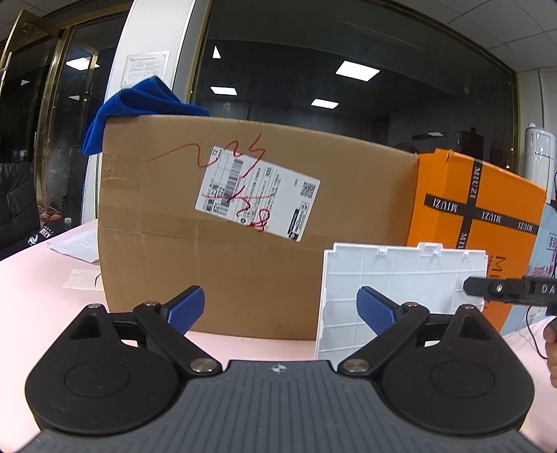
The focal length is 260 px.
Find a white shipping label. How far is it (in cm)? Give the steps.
Position in the image: (261, 195)
Opposite edges: (204, 176), (309, 212)
Span in pixels = √((309 − 204)² + (212 − 176)²) = 111 px
Physical span ≈ 12.9 cm
Distance from the camera = focal length × physical span / span in pixels = 260 × 12.9 / 111 = 30.2 cm
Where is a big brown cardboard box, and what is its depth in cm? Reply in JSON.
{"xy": [260, 282], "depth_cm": 32.0}
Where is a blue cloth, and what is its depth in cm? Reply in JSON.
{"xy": [149, 96], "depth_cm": 26.0}
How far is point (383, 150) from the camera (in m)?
0.293
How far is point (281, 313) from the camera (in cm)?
33.7
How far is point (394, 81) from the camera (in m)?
3.197
